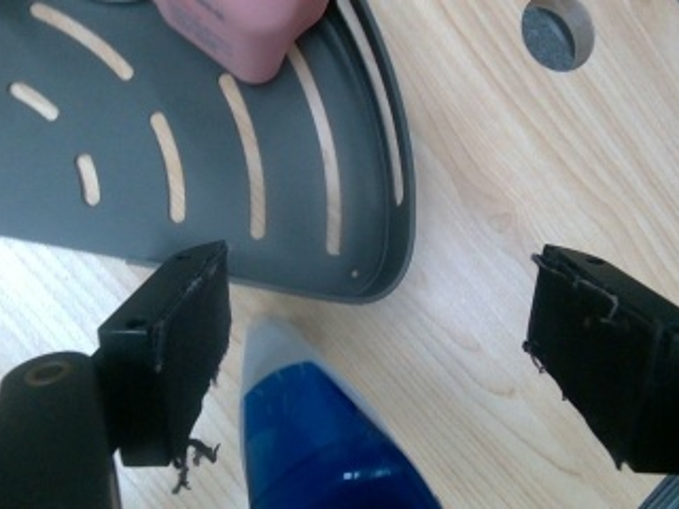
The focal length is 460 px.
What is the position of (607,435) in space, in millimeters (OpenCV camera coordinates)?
(45, 31, 78)

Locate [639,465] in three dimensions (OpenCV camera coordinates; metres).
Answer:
(0.047, 0.033, 0.073)

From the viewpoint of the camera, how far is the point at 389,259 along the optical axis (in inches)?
9.38

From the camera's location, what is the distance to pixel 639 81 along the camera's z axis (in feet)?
0.95

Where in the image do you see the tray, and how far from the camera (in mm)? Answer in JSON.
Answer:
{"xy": [149, 149], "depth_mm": 229}

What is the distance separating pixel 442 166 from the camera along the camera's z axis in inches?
10.28

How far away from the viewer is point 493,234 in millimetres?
266

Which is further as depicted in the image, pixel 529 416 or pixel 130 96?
pixel 529 416

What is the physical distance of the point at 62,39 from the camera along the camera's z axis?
222 mm

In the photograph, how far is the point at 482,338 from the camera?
0.26 metres

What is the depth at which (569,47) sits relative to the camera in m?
0.29

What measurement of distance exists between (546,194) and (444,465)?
16.7cm

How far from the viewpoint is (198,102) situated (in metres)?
0.23

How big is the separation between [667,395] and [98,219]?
9.03 inches

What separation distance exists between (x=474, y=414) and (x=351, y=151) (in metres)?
0.16

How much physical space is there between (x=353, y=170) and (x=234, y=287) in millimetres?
88

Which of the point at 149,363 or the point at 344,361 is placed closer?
the point at 149,363

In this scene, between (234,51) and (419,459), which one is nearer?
(234,51)
